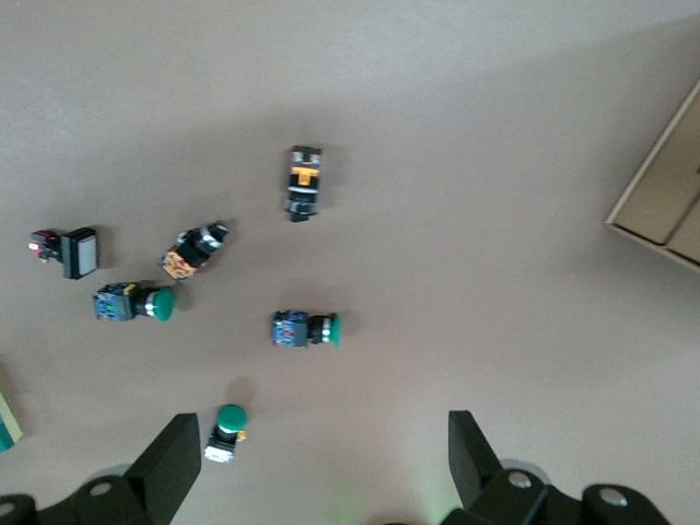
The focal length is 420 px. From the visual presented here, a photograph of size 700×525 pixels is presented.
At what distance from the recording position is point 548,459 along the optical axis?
2.059ft

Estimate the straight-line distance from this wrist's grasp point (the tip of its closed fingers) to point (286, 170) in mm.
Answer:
331

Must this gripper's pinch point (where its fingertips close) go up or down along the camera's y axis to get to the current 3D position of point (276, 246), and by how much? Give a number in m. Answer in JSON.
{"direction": "up", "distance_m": 0.080}

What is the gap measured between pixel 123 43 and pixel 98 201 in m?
0.162

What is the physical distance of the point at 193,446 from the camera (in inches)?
5.73

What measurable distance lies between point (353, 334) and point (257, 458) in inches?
9.76

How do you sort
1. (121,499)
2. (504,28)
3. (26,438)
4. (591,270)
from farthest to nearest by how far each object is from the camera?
1. (26,438)
2. (591,270)
3. (504,28)
4. (121,499)

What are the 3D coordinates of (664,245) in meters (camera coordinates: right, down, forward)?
(0.299, -0.018, 0.402)

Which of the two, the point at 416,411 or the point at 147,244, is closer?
the point at 147,244

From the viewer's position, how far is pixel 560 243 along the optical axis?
0.493 metres

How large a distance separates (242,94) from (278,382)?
0.350m

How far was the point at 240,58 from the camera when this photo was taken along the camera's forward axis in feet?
1.327

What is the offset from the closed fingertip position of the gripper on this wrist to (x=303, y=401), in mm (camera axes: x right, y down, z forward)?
(-55, 125, 403)

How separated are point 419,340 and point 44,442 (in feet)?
1.738

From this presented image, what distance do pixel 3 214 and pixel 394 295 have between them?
44.0cm

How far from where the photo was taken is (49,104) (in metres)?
0.413

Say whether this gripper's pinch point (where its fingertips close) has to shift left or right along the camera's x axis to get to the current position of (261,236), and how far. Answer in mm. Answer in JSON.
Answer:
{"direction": "left", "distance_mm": 91}

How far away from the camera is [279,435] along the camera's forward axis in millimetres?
588

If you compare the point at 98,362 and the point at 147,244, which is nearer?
the point at 147,244

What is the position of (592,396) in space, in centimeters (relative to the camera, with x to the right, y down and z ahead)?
(33.4, 18.4, 58.5)

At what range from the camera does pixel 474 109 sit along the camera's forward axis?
43.2 centimetres

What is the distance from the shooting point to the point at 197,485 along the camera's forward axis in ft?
2.032

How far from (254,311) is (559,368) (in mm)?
407

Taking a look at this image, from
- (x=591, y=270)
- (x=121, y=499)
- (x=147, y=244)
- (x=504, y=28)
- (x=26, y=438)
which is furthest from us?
(x=26, y=438)

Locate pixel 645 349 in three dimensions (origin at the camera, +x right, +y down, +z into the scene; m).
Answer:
(0.390, 0.113, 0.557)

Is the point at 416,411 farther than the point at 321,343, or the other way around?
the point at 416,411

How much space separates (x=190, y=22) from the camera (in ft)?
1.283
